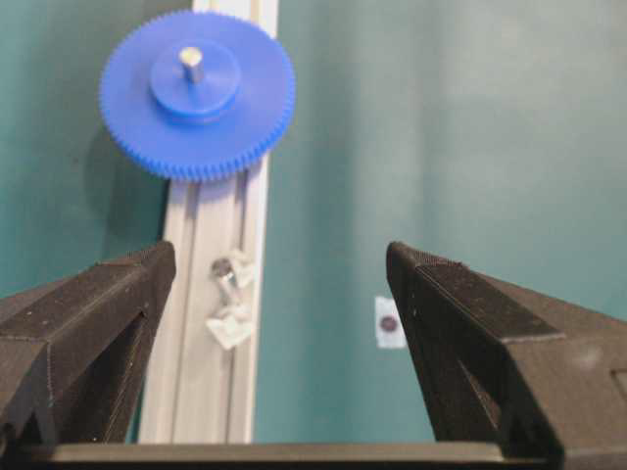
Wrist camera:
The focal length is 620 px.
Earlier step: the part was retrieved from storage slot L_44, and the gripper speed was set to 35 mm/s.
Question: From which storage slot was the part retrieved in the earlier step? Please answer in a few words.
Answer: Storage slot L_44

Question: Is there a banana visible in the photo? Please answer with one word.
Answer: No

Question: Camera distance of the gear located at <197, 98>? (in m)
Answer: 0.364

Question: how far away is the surface at <582, 189> from the camera in this shot
(in m)
Answer: 0.418

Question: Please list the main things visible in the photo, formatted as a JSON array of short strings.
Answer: ["blue gear", "metal shaft", "light-coloured rail", "green surface", "dark gripper fingers", "small white square with a dark centre"]

Question: checking depth order, the surface at <433, 276> or the surface at <337, 23> nearer the camera?
Answer: surface at <433, 276>

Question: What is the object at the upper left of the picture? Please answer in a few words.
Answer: A blue toothed gear

Question: Length of the straight line joining the gear located at <197, 98> and the surface at <337, 23>? (in m)
Answer: 0.149

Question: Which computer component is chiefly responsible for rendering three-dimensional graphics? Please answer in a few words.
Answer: The graphics processing unit (GPU)

